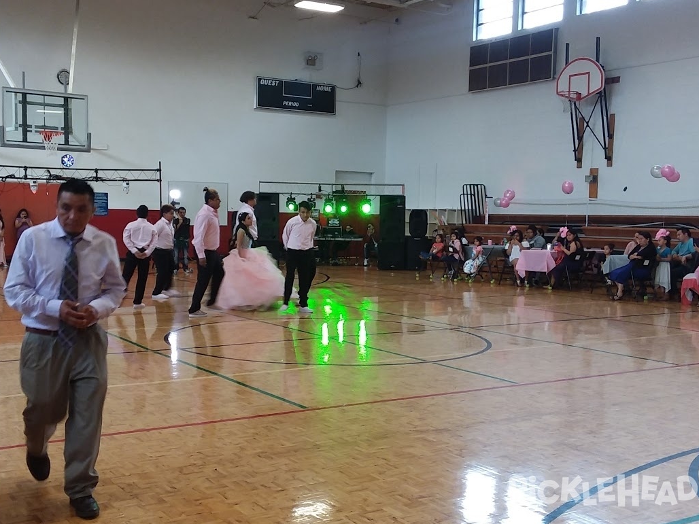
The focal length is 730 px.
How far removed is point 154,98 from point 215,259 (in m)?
11.6

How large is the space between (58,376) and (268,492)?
1.09 m

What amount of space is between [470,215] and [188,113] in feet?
26.9

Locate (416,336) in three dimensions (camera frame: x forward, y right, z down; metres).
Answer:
(8.16, 0.75, 0.83)

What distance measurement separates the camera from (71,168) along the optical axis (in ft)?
59.5

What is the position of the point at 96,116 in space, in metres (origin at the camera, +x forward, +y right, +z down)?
(18.73, -6.51, -3.74)

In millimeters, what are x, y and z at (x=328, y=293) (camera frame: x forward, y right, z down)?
(12733, -362, 557)

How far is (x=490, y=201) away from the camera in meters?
19.4

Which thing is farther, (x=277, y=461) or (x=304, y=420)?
(x=304, y=420)

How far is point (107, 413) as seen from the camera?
470 centimetres

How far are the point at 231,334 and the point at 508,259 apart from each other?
29.6 ft

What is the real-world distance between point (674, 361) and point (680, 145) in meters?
10.1

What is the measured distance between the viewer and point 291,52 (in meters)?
21.5

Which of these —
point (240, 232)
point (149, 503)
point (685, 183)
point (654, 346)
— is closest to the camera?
point (149, 503)

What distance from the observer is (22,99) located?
1507 cm

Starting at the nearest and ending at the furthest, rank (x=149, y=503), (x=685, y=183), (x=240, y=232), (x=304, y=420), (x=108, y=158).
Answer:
(x=149, y=503) < (x=304, y=420) < (x=240, y=232) < (x=685, y=183) < (x=108, y=158)

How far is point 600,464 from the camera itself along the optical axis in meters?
3.86

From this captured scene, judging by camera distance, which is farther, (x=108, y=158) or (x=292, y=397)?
(x=108, y=158)

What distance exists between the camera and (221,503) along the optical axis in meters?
3.28

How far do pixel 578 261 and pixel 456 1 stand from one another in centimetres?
979

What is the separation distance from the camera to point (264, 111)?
2124 centimetres

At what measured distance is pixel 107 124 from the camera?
18.9 meters

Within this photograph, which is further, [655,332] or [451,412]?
[655,332]
